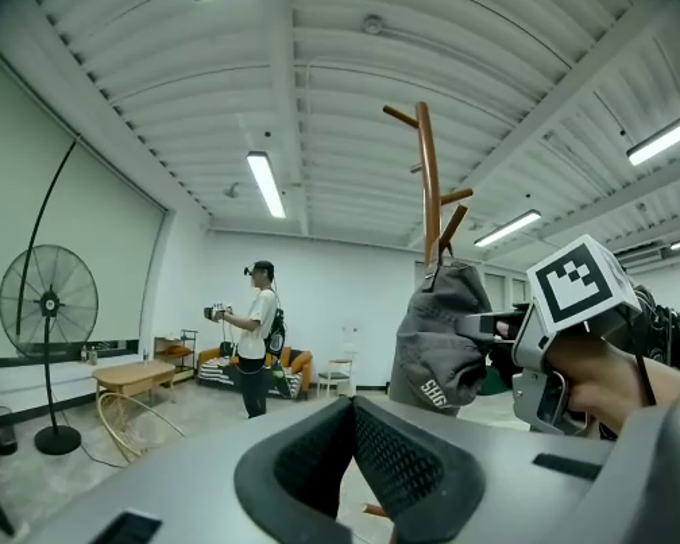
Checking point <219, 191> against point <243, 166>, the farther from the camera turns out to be point <219, 191>.
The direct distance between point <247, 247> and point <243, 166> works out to 2.20 meters.
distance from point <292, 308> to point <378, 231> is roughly 2.69 meters
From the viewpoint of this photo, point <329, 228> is 4.80 meters away.
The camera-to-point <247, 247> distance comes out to 4.81 meters.
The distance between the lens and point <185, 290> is 4.12 meters.
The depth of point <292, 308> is 4.56 meters.
